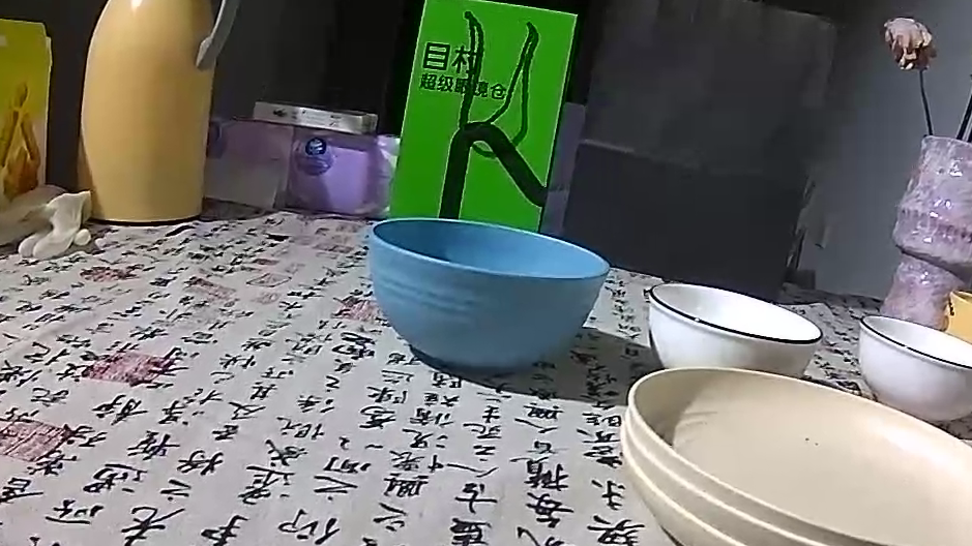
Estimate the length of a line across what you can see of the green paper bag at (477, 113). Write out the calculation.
Real size: about 17.2 cm
Edge pixels: (405, 101), (556, 127)
Apparent size = sqrt((556 - 405)^2 + (127 - 101)^2) = 153 px
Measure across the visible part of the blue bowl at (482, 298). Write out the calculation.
Real size: about 12.9 cm
Edge pixels: (370, 275), (586, 318)
Apparent size = sqrt((586 - 370)^2 + (318 - 275)^2) = 220 px
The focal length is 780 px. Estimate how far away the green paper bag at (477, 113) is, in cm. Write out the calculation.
Distance = focal length * real size / apparent size = 780 * 17.2 / 153 = 87.7 cm
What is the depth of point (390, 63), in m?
4.550
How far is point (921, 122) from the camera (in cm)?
166.8
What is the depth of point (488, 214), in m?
0.862
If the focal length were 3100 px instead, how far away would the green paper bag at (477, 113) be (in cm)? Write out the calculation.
Distance = focal length * real size / apparent size = 3100 * 17.2 / 153 = 348.5 cm
